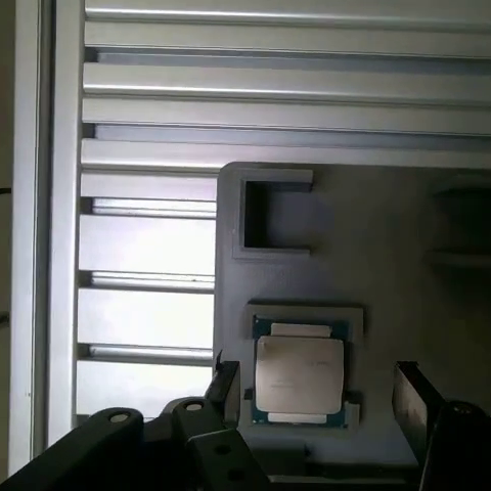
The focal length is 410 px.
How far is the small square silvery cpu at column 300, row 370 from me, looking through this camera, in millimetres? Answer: 194mm
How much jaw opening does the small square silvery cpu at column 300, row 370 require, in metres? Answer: 0.042m
